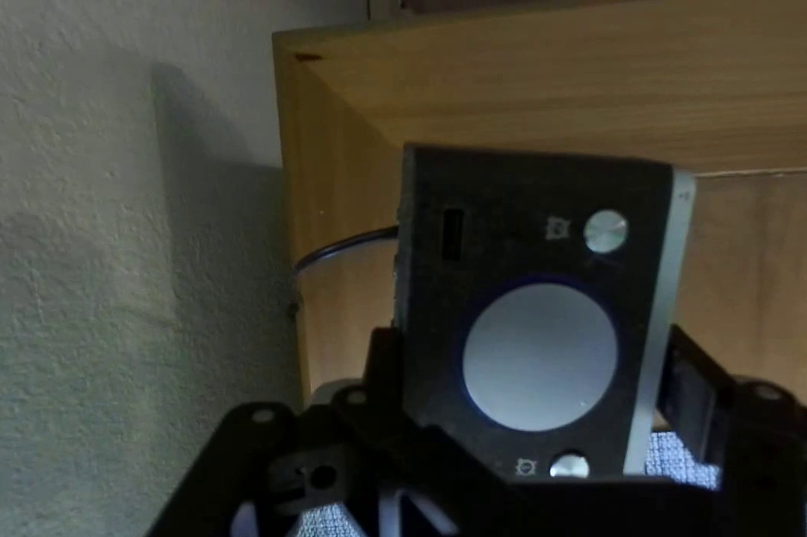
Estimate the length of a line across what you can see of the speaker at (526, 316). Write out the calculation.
True span ≈ 6.9 cm
Edges: (395, 308), (669, 325)
Span in pixels = √((669 - 395)² + (325 - 308)²) = 275 px
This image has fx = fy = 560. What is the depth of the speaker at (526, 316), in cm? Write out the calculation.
Distance from the camera = focal length · true span / span in pixels = 560 · 6.9 / 275 = 14.1 cm
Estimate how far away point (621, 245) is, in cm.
13.6
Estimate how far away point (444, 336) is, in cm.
14.5
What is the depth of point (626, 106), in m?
0.26
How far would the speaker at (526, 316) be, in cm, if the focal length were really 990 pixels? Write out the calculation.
Distance from the camera = focal length · true span / span in pixels = 990 · 6.9 / 275 = 24.8 cm
